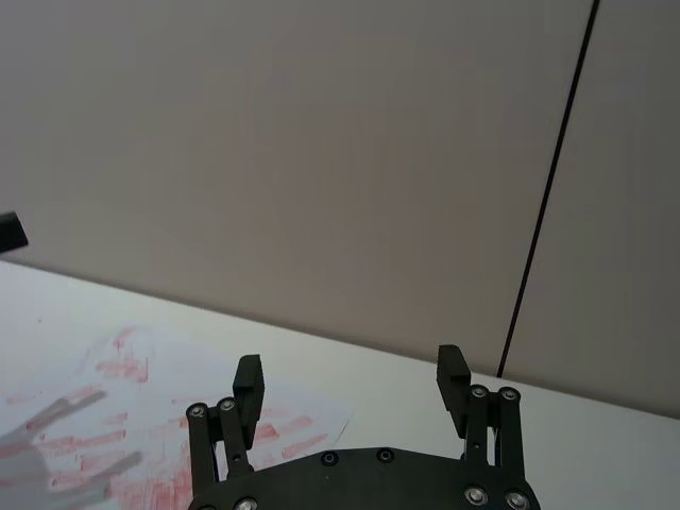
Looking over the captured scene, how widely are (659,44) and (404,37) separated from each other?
16.7 centimetres

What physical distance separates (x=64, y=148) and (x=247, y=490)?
20.45 inches

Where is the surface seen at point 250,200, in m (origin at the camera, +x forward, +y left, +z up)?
(0.433, 0.091, 0.057)

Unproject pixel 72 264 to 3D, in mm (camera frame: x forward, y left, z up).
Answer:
(573, 366, -12)

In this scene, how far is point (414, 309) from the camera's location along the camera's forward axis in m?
0.43

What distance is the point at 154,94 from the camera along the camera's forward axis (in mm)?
413

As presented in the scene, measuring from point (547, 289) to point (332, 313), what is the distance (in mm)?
218

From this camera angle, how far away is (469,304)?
40.3cm

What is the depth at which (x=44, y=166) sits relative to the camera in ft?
1.67

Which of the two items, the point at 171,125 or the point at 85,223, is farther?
the point at 85,223

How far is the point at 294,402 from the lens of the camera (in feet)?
1.28

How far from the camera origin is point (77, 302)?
0.52 metres

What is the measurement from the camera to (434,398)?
39.8 cm

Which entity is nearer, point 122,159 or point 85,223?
point 122,159

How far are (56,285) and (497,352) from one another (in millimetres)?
548

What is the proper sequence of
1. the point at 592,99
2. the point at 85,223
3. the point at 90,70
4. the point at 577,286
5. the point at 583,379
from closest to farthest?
the point at 592,99 < the point at 577,286 < the point at 583,379 < the point at 90,70 < the point at 85,223

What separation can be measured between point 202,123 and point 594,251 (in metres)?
0.37

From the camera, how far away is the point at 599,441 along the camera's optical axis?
0.36 metres

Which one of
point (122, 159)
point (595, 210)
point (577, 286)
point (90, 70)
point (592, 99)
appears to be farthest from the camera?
point (122, 159)

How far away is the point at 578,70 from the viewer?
29.0 centimetres

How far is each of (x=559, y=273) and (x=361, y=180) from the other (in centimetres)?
19.1

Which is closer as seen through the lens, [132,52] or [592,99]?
[592,99]

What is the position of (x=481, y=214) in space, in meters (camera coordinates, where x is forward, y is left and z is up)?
(0.359, -0.123, 0.036)
